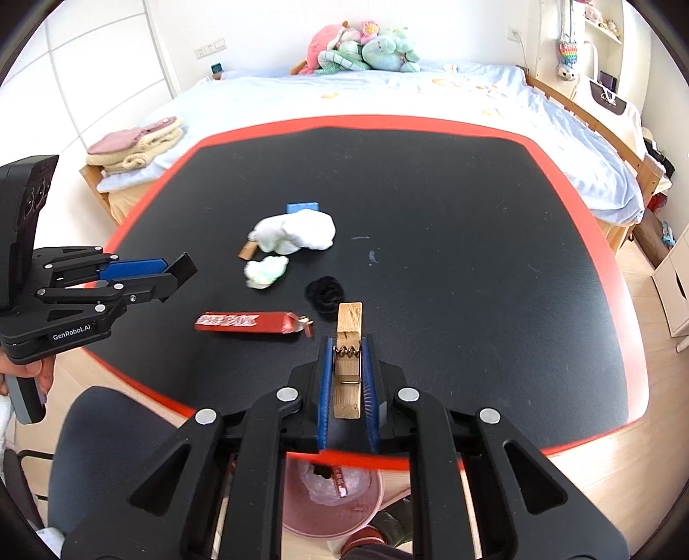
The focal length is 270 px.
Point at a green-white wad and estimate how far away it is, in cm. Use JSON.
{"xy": [265, 272], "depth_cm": 21.5}
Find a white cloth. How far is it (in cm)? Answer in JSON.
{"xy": [297, 233], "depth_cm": 20.9}
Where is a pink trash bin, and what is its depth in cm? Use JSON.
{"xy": [332, 496], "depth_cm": 44.5}
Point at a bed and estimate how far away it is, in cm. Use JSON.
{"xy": [388, 95], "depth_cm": 70.4}
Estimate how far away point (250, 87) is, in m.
0.94
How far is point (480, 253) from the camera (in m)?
0.22
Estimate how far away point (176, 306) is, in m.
0.22
